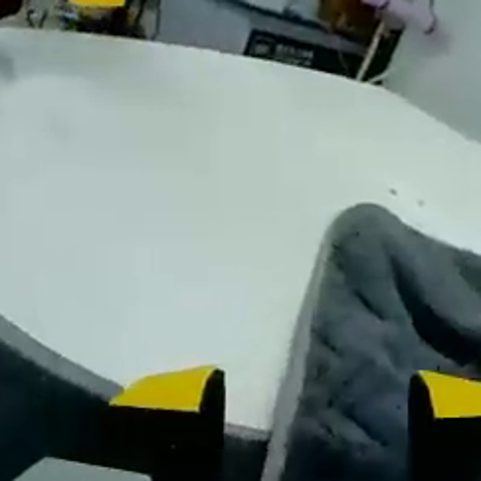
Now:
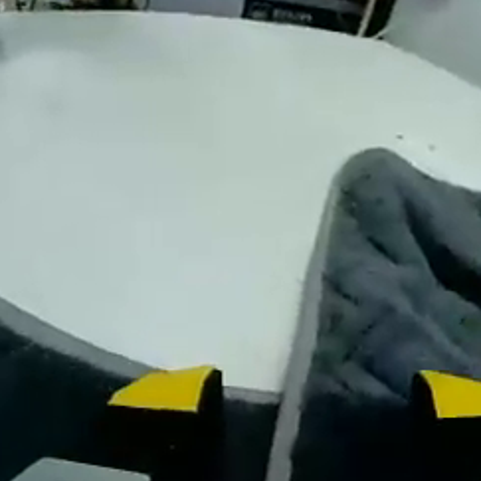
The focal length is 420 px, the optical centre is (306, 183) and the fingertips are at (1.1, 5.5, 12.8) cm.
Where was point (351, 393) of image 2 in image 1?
[333, 437]
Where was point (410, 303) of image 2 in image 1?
[390, 359]
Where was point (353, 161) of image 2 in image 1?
[344, 216]
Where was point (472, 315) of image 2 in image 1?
[449, 369]
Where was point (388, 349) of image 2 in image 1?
[368, 398]
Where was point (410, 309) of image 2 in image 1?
[390, 364]
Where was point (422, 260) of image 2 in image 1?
[406, 316]
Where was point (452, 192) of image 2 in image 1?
[438, 250]
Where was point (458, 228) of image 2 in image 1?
[441, 286]
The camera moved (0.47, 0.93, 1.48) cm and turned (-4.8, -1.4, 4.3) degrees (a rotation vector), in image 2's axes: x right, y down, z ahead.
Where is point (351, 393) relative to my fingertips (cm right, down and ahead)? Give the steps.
Match in image 1: (333, 437)
Lens distortion: too large to triangulate
Depth by eye: about 12.9 cm
Right of the camera: about 1.5 cm
Down from the camera: about 7.1 cm
Offset = (right, down, depth) - fingertips = (1.5, 7.1, 12.9) - (1.1, 5.5, 12.8) = (0.4, 1.6, 0.1) cm
Between the fingers? maybe
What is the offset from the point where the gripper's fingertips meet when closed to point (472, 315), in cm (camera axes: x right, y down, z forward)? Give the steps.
Match in image 1: (449, 369)
Lens distortion: too large to triangulate
Depth by eye: about 18.6 cm
Right of the camera: about 8.0 cm
Down from the camera: about 6.4 cm
Offset = (right, down, depth) - fingertips = (8.0, 6.4, 18.6) - (1.1, 5.5, 12.8) = (6.9, 0.9, 5.8) cm
Between the fingers? no
